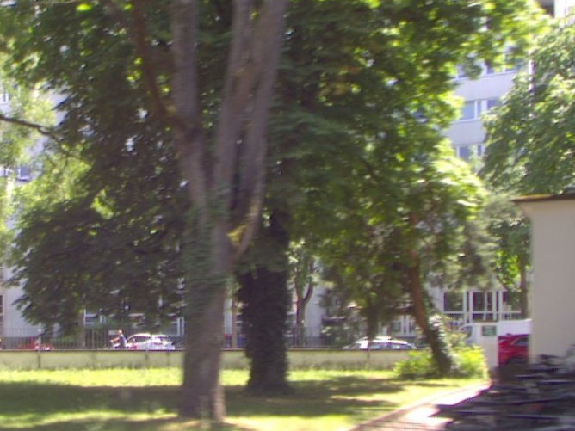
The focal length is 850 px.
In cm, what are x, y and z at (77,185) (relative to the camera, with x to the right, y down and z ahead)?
(-504, -77, 2020)

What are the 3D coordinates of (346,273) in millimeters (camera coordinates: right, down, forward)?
(1490, 1493, 23236)

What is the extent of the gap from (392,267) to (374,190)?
3.16m

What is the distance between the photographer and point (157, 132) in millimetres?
16462

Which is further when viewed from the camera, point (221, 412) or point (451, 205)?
point (451, 205)

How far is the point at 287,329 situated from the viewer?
18.6 meters

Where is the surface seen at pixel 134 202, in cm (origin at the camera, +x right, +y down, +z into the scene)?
(-351, -32, 1943)

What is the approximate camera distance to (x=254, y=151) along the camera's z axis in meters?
12.7

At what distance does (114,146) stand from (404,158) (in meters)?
7.75

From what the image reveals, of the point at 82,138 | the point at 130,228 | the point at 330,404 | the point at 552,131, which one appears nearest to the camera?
the point at 330,404

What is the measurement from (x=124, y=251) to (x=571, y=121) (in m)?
19.7

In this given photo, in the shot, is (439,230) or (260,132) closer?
(260,132)

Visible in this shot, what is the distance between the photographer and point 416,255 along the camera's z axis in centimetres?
2458

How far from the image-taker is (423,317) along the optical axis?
82.6ft

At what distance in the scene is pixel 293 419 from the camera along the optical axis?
40.7ft

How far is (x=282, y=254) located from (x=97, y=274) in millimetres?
4030

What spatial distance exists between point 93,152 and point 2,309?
124 ft

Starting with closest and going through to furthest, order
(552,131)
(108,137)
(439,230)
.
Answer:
(108,137), (439,230), (552,131)

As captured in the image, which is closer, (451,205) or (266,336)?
(266,336)

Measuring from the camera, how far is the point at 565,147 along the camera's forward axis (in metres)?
33.9

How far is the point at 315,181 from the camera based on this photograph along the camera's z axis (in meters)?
18.6

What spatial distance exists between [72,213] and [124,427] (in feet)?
33.3

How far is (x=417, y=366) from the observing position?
86.3 feet
